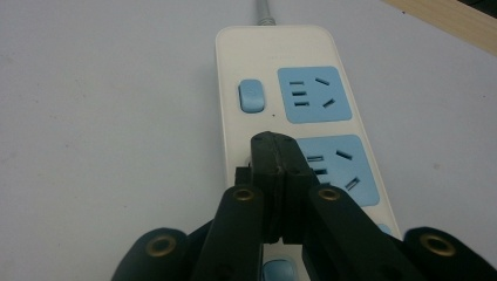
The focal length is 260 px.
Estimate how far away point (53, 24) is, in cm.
17.3
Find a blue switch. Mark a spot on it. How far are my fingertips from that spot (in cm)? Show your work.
Where the fingertips would meet: pixel (268, 155), depth ~ 11.2 cm
Blue switch: pixel (251, 95), depth ~ 12.5 cm
Ahead = object depth - fingertip depth = 12.5 - 11.2 = 1.3 cm
Right of the fingertips ~ -0.7 cm
Down from the fingertips ~ -2.8 cm
Straight-line distance = sqrt(ahead**2 + right**2 + down**2) = sqrt(1.3**2 + (-0.7)**2 + (-2.8)**2) = 3.2 cm
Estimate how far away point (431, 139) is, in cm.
16.2
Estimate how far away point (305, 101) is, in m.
0.128
